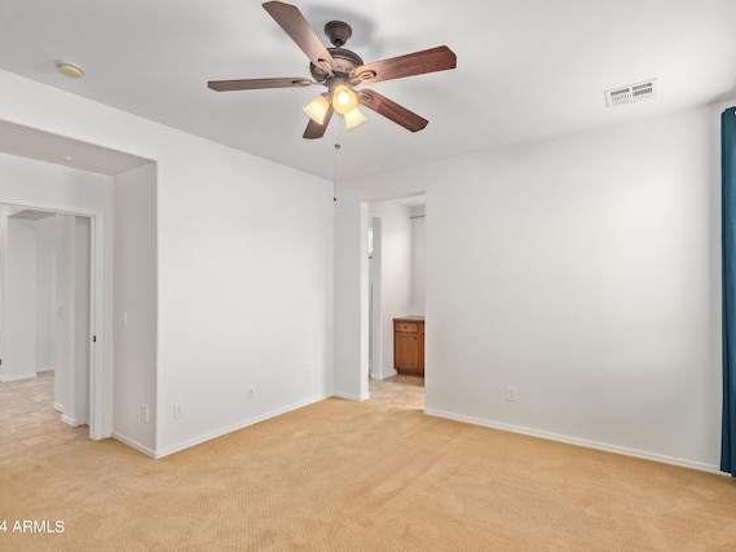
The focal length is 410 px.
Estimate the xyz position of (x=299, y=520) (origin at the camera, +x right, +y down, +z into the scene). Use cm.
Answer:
(-39, 141, 242)

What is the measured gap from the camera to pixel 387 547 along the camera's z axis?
2154 mm

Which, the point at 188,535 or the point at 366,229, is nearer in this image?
the point at 188,535

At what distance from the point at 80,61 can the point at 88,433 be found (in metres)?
3.15

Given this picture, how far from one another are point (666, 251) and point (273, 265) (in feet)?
11.6

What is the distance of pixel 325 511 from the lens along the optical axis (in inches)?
98.8

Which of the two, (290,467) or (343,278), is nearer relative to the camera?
(290,467)

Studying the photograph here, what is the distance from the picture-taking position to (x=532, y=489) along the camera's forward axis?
8.93 feet

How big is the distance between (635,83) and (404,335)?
4.30m

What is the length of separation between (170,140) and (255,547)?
303 cm

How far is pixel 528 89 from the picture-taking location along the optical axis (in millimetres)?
2750

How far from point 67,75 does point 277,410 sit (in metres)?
3.30

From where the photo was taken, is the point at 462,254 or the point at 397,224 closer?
the point at 462,254

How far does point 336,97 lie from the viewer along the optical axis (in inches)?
81.4

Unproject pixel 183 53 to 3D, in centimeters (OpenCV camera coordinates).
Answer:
(-104, -126, 239)

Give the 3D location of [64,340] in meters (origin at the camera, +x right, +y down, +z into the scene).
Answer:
(-3.13, 0.67, 4.43)

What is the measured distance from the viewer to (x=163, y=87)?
9.16ft

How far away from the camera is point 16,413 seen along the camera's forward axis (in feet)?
15.0

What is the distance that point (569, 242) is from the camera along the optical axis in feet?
11.5

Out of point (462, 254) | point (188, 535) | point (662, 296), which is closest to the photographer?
point (188, 535)

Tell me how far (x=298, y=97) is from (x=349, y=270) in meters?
2.46

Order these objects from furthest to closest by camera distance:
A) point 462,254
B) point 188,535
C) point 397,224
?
point 397,224, point 462,254, point 188,535

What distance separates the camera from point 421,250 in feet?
22.2
